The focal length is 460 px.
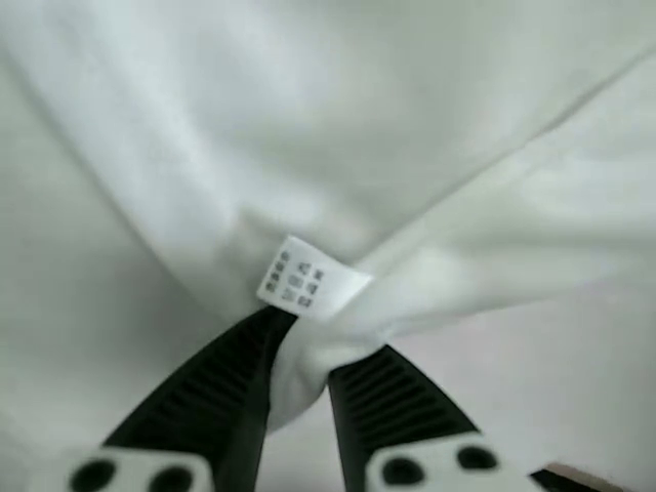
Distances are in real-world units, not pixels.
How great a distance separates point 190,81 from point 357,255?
0.066 m

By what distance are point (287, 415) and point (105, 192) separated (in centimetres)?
8.6

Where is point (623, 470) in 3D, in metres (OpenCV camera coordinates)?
(0.101, 0.077, 0.157)

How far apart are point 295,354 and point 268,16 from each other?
91 millimetres

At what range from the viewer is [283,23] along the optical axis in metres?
0.084

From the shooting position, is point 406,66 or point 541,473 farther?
point 541,473

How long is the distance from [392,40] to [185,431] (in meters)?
0.089

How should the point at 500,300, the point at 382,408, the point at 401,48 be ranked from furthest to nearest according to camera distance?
the point at 500,300, the point at 382,408, the point at 401,48

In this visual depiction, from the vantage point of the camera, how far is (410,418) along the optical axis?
105mm

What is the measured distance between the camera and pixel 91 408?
0.124 metres

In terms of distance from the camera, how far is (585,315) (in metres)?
0.120

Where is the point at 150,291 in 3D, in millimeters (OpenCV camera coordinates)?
(-43, 11, 112)

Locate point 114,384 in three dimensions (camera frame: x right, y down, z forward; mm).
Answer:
(-55, 36, 121)

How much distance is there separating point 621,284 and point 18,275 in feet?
0.468

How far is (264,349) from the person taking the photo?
0.129m

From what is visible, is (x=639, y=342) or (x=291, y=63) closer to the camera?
(x=291, y=63)

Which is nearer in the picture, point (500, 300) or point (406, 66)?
point (406, 66)

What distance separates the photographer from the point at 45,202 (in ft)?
0.311

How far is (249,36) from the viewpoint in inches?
3.34

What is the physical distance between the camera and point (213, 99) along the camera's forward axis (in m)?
0.092

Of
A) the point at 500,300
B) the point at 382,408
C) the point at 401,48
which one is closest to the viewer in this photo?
the point at 401,48

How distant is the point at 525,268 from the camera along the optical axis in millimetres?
134

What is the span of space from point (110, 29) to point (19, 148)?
0.029 metres
